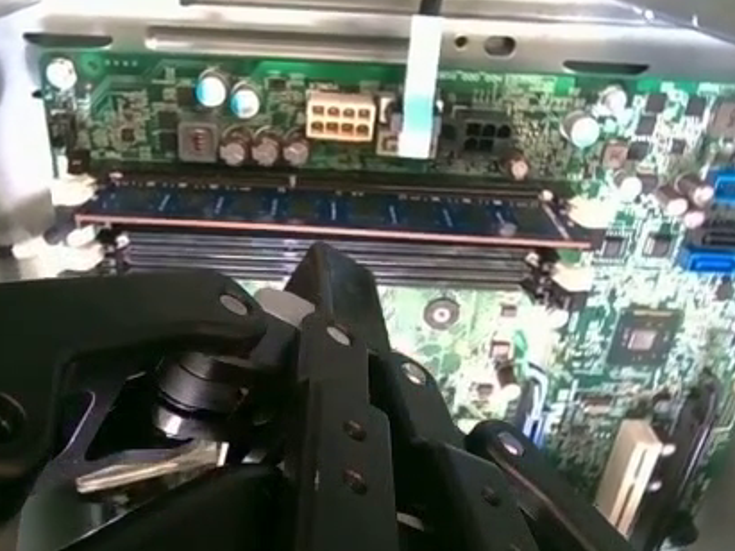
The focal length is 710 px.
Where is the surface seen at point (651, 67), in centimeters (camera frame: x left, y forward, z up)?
(-8.3, 21.7, 6.1)

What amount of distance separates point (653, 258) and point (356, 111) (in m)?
0.112

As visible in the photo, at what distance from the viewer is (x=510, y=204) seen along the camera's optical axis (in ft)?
0.682

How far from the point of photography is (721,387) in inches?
10.13

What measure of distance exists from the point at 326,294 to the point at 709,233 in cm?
14.2

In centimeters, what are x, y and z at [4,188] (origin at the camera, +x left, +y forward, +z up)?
(11.6, 21.8, 2.8)

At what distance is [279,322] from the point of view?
12.3cm

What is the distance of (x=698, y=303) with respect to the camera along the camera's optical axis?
0.248 metres

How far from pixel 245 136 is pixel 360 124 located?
0.108 feet

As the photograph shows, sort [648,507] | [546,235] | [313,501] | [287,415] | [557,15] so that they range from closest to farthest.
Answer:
1. [313,501]
2. [287,415]
3. [546,235]
4. [557,15]
5. [648,507]

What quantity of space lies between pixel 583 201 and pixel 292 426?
14.3 cm

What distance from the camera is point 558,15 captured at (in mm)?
212

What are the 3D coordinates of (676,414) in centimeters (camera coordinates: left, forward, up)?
(-11.5, 27.0, -5.2)

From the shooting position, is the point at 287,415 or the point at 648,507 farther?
the point at 648,507

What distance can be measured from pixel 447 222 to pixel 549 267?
0.146 ft

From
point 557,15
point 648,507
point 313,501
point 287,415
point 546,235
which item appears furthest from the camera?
point 648,507

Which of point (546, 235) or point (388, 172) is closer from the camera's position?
point (546, 235)

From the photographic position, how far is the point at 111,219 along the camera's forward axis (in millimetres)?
181

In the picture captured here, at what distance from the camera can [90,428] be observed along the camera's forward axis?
9.2 centimetres

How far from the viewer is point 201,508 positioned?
75 mm

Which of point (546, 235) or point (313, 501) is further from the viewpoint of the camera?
point (546, 235)

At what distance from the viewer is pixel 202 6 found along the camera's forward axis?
0.652 ft

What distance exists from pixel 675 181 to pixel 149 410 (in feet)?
0.599
